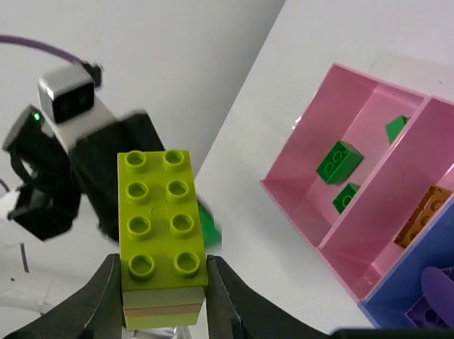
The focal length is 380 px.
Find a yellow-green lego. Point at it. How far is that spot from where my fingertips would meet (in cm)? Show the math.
Where the fingertips would meet: pixel (167, 262), depth ≈ 14.9 cm
Yellow-green lego: pixel (162, 240), depth ≈ 14.0 cm
Ahead = object depth - fingertip depth = 14.0 - 14.9 = -0.9 cm
Right of the fingertips ≈ -0.2 cm
Down from the fingertips ≈ -0.9 cm
Straight-line distance = √(ahead² + right² + down²) = √((-0.9)² + (-0.2)² + (-0.9)²) = 1.3 cm
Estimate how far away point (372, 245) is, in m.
0.374
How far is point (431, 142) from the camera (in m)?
0.324
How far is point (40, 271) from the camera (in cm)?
107.1
